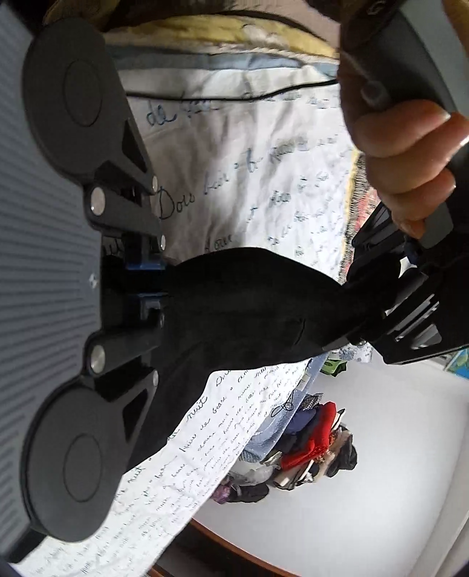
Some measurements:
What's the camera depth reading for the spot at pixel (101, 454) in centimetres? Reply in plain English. Close to 5.0 centimetres.
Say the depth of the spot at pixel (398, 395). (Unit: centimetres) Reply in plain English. 266.0 centimetres.
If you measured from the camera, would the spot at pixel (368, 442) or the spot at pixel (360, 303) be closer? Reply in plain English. The spot at pixel (360, 303) is closest.
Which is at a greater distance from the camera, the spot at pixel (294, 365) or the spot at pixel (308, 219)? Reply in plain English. Probably the spot at pixel (294, 365).
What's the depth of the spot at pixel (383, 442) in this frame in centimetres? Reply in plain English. 227.8 centimetres from the camera.
